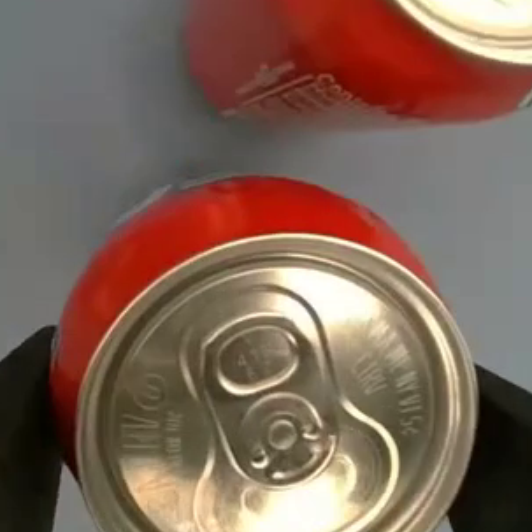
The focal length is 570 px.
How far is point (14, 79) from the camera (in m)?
0.159
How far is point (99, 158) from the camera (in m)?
0.166
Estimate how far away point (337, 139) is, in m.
0.175
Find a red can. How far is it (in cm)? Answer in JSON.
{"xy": [266, 390], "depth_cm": 7.6}
